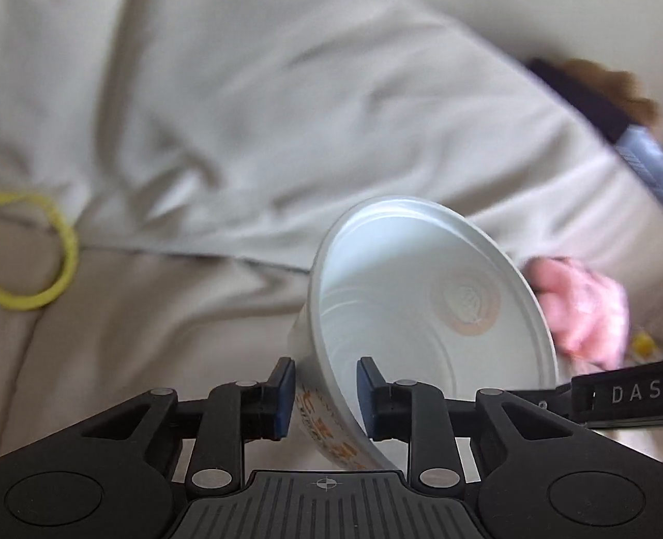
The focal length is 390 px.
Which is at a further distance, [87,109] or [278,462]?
[87,109]

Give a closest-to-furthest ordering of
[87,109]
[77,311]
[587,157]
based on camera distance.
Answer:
[77,311], [87,109], [587,157]

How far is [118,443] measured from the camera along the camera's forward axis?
2.56 inches

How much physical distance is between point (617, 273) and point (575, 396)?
22.47 inches

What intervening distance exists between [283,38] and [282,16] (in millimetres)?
20

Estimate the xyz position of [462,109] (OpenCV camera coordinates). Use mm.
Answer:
(131, -159, 349)

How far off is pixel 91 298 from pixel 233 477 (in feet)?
0.935

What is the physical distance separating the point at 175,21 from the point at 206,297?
239 millimetres

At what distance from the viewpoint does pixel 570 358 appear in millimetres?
474

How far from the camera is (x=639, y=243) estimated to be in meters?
0.546

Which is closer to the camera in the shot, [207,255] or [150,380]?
[150,380]

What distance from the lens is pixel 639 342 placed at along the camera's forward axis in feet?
2.151

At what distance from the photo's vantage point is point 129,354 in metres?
0.254

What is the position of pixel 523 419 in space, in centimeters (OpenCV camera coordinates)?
(4.5, 3.5, 7.8)

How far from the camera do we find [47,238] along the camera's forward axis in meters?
0.295

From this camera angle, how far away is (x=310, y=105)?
1.067 feet

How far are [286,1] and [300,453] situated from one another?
35.0 centimetres

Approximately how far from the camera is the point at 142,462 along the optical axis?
0.061 meters

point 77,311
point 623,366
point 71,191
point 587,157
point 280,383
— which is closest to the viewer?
point 280,383

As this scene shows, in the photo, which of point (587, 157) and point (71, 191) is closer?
point (71, 191)

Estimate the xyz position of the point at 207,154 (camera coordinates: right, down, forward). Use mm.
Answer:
(-115, -108, 339)

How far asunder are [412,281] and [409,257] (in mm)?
12

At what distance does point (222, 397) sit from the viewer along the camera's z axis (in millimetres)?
93
